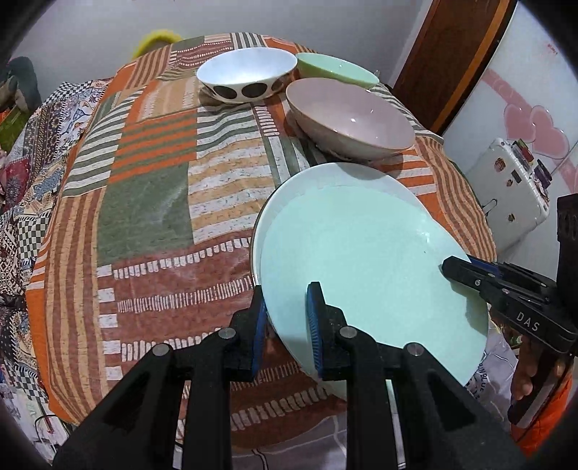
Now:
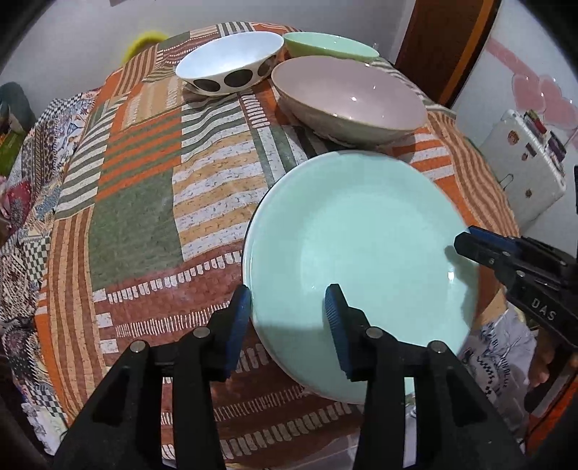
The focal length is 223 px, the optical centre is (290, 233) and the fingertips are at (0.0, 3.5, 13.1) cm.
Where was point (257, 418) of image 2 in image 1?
[251, 392]
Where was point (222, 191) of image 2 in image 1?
[234, 186]
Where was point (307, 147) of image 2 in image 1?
[310, 157]
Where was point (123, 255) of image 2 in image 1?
[133, 235]
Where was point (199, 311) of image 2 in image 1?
[205, 289]
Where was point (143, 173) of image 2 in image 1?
[159, 163]
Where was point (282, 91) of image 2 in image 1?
[294, 106]
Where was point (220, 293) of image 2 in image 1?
[226, 273]
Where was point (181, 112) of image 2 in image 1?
[197, 113]
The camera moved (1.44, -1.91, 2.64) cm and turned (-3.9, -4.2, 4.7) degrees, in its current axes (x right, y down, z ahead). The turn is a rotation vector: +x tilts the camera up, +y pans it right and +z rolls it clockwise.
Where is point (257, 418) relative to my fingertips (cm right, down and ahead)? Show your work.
Same point in image 1: (251, 392)
Lens distortion: too large to triangulate
Depth by eye ≈ 11.6 cm
Right of the camera ≈ -2.3 cm
Down from the camera ≈ 13.0 cm
Offset = (right, down, depth) - fingertips = (-2.3, 13.0, 11.6) - (0.0, 3.5, 13.1) = (-2.3, 9.5, -1.5) cm
Between the fingers? no
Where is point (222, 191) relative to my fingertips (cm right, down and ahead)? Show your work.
Same point in image 1: (234, 186)
Lens distortion: small
With the camera's turn undone = (234, 186) rotated by (3.9, 4.2, -4.7) degrees = (246, 175)
Disparity in x = 246 - 222 = 24 px
Pixels from centre = 246 - 290 = -44 px
Depth = (focal length × move right - pixels from centre × move ahead) / disparity = (223 × 1.44 - (-44) × 2.64) / 24 = (321.12 - (-116.16)) / 24 = 437.28 / 24 = 18.2 cm
Right of the camera ≈ -5.8 cm
Down from the camera ≈ -3.6 cm
Offset = (right, down, depth) - fingertips = (-5.8, -3.6, 18.2) - (0.0, 3.5, 13.1) = (-5.8, -7.1, 5.1) cm
Between the fingers? no
